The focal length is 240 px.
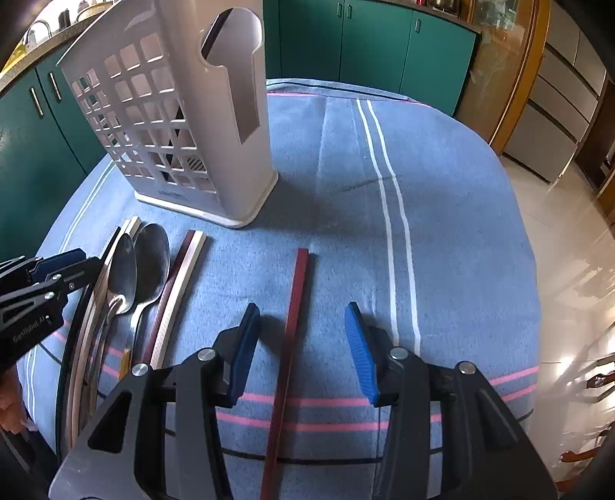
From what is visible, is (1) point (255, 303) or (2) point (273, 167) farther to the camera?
(2) point (273, 167)

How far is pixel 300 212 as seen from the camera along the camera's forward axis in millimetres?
164

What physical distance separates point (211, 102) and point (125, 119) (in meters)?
0.062

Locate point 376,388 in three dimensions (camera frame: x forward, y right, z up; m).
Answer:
(0.063, 0.023, -0.044)

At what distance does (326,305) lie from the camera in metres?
0.129

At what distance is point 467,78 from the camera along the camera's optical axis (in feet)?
3.164

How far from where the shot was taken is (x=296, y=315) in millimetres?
127

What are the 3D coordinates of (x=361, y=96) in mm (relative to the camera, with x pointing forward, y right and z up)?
(262, 77, 203)

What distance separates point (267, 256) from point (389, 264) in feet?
0.250

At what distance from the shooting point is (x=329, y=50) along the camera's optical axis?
1.145 metres

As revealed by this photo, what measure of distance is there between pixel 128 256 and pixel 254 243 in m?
0.086

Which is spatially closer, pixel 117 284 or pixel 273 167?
pixel 117 284

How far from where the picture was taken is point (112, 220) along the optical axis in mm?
162

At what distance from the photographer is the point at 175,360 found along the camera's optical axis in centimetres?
10.9

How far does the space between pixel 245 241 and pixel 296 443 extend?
0.125m

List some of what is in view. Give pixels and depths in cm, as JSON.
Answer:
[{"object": "dark red chopstick", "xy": [292, 339], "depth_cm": 12.0}, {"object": "blue cloth", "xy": [461, 231], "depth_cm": 15.5}, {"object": "holder", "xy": [185, 115], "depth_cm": 8.6}]

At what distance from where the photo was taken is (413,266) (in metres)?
0.141

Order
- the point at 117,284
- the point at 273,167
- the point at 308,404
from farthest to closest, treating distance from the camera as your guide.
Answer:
the point at 273,167, the point at 117,284, the point at 308,404
